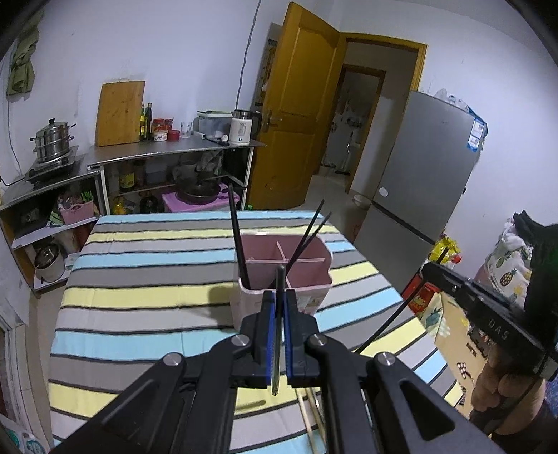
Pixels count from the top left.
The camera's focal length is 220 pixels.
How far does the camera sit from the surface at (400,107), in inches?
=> About 89 in.
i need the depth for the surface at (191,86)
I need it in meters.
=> About 1.28 m.
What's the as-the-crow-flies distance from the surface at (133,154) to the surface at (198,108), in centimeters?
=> About 73 cm.
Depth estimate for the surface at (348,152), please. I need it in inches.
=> About 153 in.
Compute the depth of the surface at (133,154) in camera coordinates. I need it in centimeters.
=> About 93 cm.
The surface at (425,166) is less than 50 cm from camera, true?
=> No.
